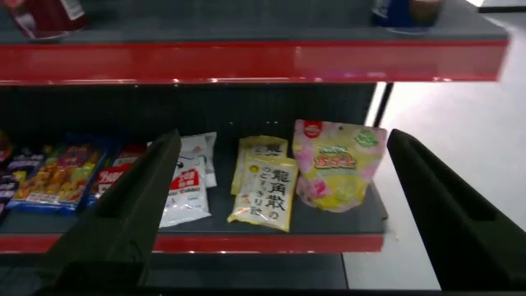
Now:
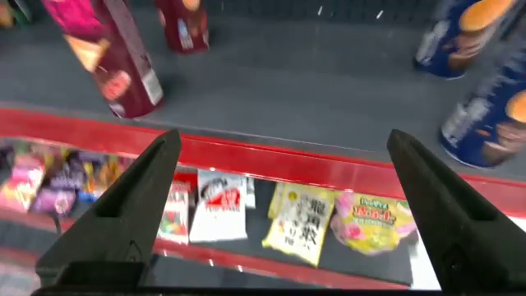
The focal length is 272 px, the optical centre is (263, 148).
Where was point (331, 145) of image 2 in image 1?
[269, 30]
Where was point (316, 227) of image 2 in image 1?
[282, 194]
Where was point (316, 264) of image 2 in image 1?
[287, 229]
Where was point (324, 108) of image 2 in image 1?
[260, 14]
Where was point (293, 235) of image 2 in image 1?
[259, 204]
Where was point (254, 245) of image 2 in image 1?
[218, 221]
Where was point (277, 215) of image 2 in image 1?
[240, 189]
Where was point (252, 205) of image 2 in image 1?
[213, 184]
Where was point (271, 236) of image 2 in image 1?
[236, 211]
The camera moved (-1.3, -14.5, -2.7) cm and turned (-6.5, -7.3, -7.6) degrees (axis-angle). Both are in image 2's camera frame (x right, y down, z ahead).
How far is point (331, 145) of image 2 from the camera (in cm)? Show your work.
In image 1: (269, 30)
Lens distortion: small
Corrected for the turn = (269, 30) rotated by (6.5, 7.3, 7.6) degrees = (324, -6)
Disparity in y = -6 - 145 = -151 px
Pixels from centre = -6 - 148 = -154 px
Depth = (focal length * move down - pixels from centre * move ahead) / disparity = (272 * (-14.5) - (-154) * (-2.7)) / (-151) = (-3944 - 415.8) / (-151) = -4359.8 / (-151) = 28.9 cm
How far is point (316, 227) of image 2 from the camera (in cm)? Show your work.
In image 1: (282, 194)
Lens distortion: small
Corrected for the turn = (282, 194) rotated by (6.5, 7.3, 7.6) degrees = (312, 168)
Disparity in y = 168 - 227 = -59 px
Pixels from centre = 168 - 148 = 20 px
Depth = (focal length * move down - pixels from centre * move ahead) / disparity = (272 * (-14.5) - 20 * (-2.7)) / (-59) = (-3944 - (-54)) / (-59) = -3890 / (-59) = 65.9 cm
